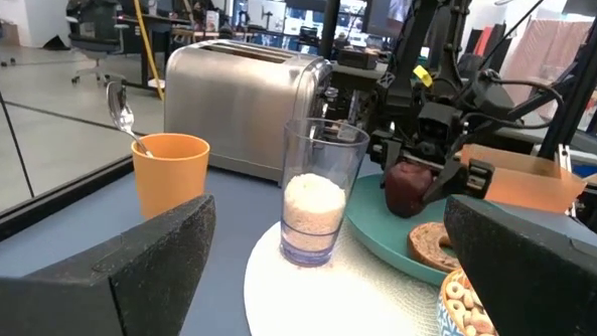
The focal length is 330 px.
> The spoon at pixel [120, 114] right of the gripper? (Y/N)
N
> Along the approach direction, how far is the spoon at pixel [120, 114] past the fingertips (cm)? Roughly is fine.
About 23cm.
